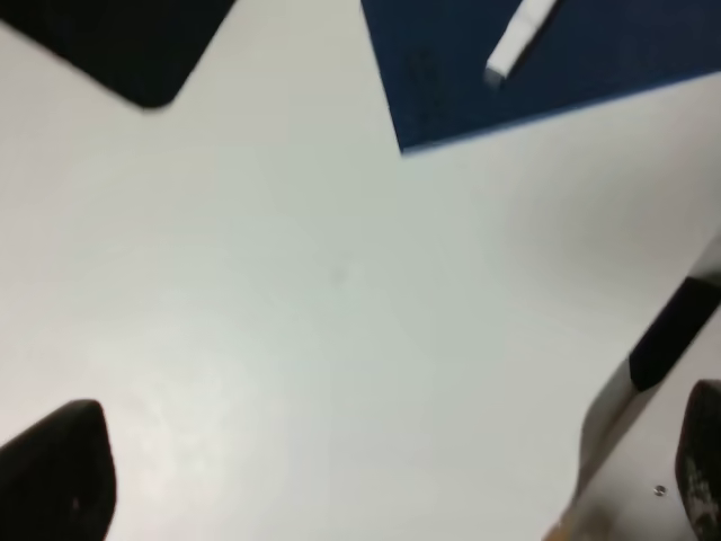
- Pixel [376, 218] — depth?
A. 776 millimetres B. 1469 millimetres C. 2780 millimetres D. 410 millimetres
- D
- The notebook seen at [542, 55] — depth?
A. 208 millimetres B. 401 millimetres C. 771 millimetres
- B
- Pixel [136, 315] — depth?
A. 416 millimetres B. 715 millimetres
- A
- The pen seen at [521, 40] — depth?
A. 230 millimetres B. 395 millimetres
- B
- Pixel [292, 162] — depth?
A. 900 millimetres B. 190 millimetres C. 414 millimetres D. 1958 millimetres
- C
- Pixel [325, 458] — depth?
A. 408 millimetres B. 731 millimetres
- A
